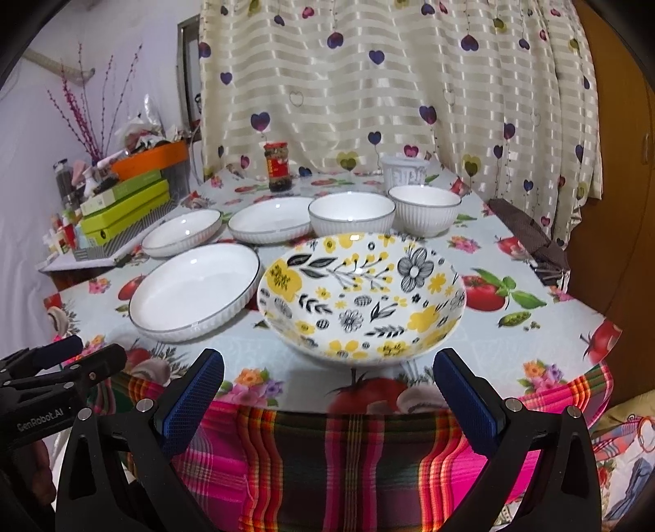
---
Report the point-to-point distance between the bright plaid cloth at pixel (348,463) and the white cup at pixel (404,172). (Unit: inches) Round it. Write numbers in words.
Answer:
Twenty inches
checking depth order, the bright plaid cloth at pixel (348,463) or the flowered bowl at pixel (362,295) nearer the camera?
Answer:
The bright plaid cloth
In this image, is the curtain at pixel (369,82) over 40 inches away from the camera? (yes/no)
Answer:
No
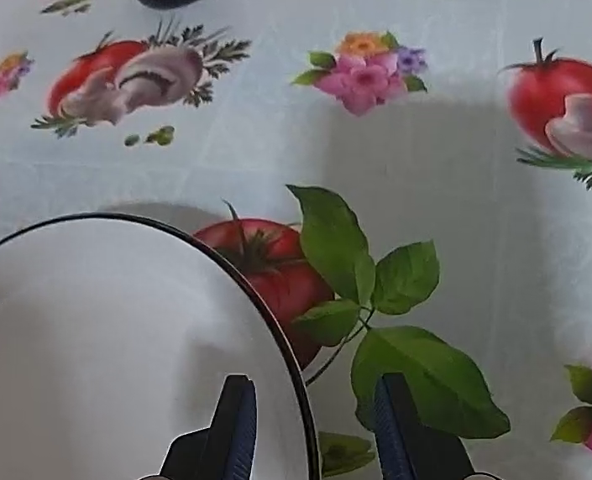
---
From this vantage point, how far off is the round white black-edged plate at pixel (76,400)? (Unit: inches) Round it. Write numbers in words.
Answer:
Six inches
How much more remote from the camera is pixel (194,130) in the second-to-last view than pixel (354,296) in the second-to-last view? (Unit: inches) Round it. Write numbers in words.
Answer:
Eighteen inches
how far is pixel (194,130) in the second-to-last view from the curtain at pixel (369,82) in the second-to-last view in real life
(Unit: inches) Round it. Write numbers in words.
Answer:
Twenty-five inches
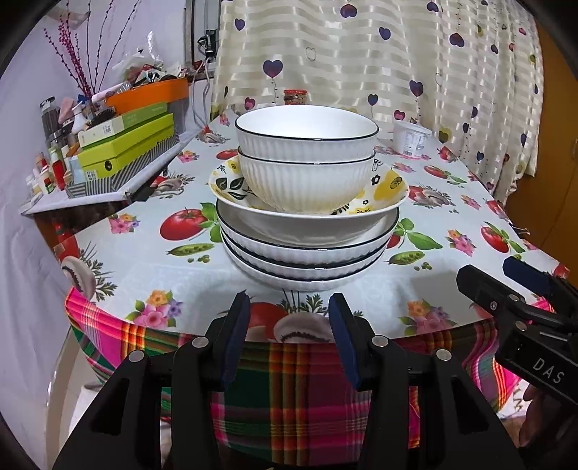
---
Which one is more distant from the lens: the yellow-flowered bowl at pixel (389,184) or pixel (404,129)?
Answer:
Pixel (404,129)
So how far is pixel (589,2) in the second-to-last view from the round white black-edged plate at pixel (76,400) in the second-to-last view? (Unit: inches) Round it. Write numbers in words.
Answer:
Twelve inches
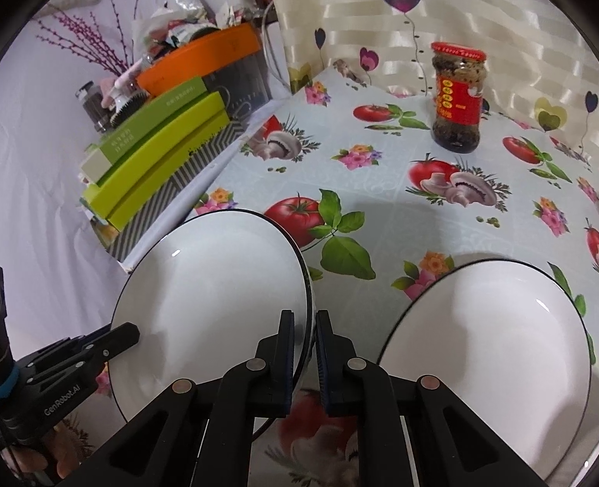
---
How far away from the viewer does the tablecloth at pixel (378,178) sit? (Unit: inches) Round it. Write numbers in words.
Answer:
Nine inches
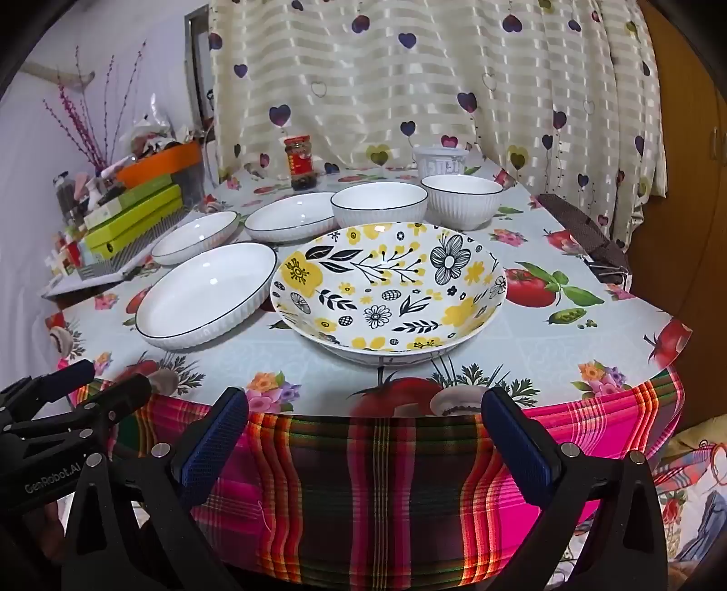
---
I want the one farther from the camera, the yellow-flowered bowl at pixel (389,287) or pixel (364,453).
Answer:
The yellow-flowered bowl at pixel (389,287)
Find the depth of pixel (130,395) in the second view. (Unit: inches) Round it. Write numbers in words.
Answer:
Six inches
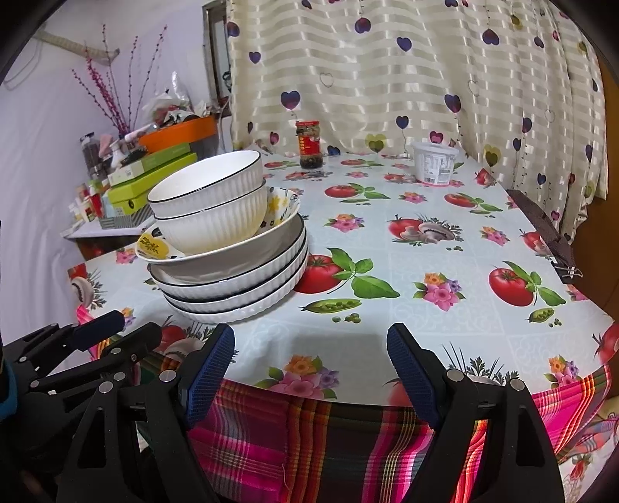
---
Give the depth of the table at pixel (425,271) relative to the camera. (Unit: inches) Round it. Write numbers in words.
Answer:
Ten inches
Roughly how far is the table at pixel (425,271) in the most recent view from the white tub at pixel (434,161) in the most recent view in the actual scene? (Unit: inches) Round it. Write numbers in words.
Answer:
Thirteen inches
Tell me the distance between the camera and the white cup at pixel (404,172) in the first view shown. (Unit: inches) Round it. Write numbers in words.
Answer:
Nineteen inches
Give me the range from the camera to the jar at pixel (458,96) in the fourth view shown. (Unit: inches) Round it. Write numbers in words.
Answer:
Seven inches
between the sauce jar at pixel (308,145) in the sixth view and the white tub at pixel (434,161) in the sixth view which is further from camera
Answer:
The sauce jar
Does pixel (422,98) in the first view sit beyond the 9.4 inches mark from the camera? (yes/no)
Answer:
Yes
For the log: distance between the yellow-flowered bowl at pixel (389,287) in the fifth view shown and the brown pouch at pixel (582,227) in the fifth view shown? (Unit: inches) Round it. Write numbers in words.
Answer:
Twenty-eight inches
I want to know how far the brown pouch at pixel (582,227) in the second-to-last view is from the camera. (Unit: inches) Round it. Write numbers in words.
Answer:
Twenty-three inches
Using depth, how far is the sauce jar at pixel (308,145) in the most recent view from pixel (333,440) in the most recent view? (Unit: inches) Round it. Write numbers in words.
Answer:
Twenty-five inches
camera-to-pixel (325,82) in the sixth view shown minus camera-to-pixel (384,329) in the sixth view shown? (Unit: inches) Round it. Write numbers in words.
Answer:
Fifteen inches
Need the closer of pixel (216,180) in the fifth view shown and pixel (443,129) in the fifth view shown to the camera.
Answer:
Pixel (443,129) in the fifth view shown
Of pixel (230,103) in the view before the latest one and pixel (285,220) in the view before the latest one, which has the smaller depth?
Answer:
Pixel (285,220) in the view before the latest one
